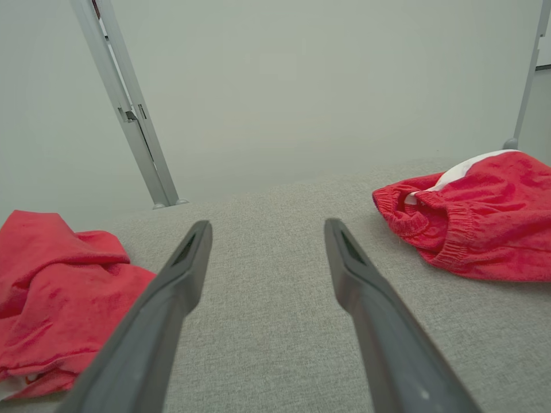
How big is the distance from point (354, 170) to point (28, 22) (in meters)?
0.82

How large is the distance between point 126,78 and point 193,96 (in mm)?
154

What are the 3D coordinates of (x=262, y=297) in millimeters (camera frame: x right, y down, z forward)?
(-12, 82, 254)

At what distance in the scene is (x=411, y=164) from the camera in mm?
478

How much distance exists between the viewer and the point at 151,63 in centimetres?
61.1

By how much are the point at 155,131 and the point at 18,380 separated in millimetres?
598

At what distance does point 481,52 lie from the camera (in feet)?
2.23

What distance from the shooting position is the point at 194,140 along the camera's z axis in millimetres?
702

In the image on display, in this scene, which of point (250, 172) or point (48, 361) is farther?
point (250, 172)

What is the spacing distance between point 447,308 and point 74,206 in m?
0.87

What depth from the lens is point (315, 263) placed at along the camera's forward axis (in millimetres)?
283

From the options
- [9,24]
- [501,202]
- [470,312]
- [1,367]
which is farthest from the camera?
[9,24]

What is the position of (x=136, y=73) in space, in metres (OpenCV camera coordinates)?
(-0.312, -0.301, 0.616)

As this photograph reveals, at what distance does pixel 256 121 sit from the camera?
2.286 ft

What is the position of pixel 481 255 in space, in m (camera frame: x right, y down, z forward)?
(0.165, 0.039, 0.235)

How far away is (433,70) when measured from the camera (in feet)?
2.26

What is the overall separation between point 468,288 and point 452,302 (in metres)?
0.02

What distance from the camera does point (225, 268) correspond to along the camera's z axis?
11.51 inches

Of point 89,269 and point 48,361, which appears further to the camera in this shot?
point 89,269

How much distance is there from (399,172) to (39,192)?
2.864ft

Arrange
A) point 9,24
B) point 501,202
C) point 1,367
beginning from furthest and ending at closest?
point 9,24, point 501,202, point 1,367

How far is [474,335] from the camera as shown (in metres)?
0.21
